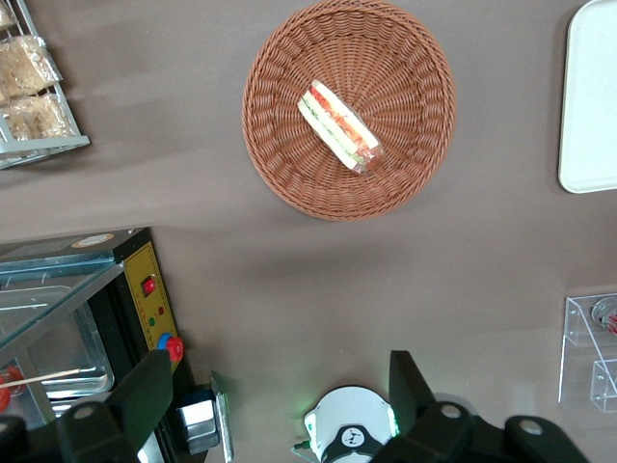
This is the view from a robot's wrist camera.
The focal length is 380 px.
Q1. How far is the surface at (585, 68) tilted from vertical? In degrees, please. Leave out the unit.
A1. 90

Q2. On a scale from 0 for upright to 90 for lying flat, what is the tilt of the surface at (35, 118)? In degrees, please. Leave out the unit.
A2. 86

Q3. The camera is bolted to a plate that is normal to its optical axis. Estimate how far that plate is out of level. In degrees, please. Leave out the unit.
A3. 18

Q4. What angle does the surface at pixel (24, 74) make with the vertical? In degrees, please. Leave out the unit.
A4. 81

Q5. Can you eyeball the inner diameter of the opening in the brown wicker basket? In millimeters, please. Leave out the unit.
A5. 276

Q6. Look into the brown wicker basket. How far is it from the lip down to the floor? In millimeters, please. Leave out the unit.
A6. 44

